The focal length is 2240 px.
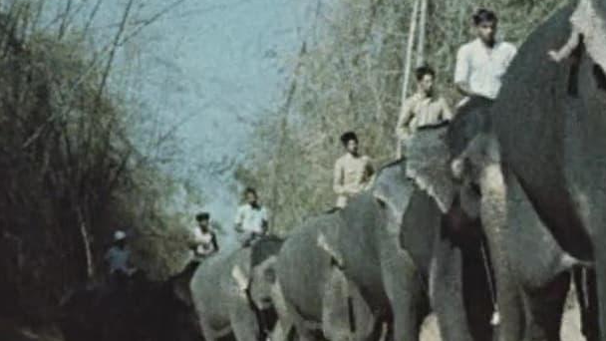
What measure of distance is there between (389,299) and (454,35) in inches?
416

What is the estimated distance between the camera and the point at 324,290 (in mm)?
21852

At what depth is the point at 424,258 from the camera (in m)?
16.7

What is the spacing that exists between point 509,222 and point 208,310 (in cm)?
1463

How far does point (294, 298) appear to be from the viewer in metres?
23.3

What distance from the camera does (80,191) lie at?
40071mm

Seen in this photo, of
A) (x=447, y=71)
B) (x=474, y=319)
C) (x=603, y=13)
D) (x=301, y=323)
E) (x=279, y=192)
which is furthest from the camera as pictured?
(x=279, y=192)

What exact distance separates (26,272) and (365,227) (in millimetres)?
18124

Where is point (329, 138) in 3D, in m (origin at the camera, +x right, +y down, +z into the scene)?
(0.39, -0.47, 32.65)

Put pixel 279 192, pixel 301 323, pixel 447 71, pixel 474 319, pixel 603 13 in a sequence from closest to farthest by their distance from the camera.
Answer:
pixel 603 13 < pixel 474 319 < pixel 301 323 < pixel 447 71 < pixel 279 192

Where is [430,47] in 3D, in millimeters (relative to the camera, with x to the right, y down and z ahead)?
(1698, -1644, 29846)

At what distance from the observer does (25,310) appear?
127 feet

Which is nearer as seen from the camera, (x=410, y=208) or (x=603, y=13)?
(x=603, y=13)

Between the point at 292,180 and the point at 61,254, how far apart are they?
13.9 ft

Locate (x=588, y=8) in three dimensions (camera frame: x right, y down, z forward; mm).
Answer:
(1422, -806, 11110)

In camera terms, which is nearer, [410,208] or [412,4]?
[410,208]

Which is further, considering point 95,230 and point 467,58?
point 95,230

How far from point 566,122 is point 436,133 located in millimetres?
4026

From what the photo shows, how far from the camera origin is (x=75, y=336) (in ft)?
105

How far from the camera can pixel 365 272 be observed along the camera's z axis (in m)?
20.1

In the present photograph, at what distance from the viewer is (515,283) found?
13.8m

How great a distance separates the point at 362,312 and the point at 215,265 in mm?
7058

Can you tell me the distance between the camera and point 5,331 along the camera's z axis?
1455 inches
